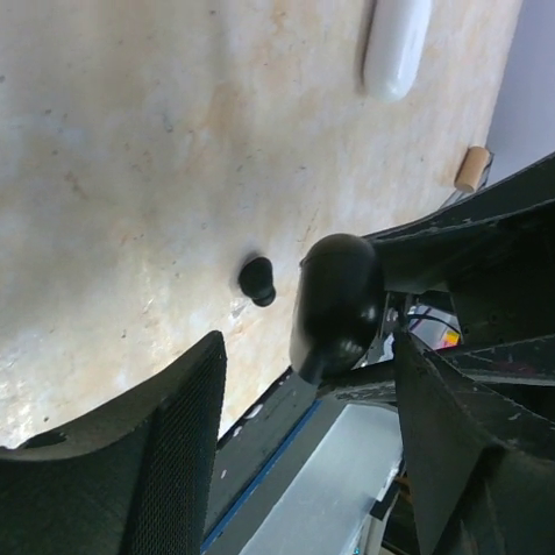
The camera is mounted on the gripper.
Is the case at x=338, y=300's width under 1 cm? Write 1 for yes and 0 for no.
0
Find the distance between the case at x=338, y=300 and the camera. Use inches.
5.3 in from the camera.
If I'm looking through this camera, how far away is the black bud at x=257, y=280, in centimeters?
About 23.7 cm.
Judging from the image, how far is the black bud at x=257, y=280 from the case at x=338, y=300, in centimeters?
Estimated: 10.8 cm.
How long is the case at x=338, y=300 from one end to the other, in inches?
I'd say 1.6 in.
